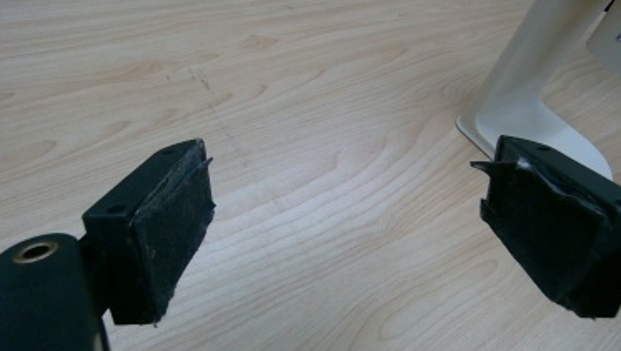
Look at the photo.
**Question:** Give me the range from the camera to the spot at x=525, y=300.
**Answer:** Maybe 23.3 cm.

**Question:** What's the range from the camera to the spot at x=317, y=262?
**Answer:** About 23.3 cm.

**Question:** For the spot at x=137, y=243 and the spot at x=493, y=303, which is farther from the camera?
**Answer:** My answer is the spot at x=493, y=303.

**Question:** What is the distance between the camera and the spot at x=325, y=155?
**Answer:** I'd estimate 28.8 cm.

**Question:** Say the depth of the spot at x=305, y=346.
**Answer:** It's roughly 20.2 cm from the lens.

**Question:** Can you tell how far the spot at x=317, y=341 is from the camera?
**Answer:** Looks like 20.4 cm.

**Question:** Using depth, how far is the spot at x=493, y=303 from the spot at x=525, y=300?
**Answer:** Straight line: 2.4 cm.

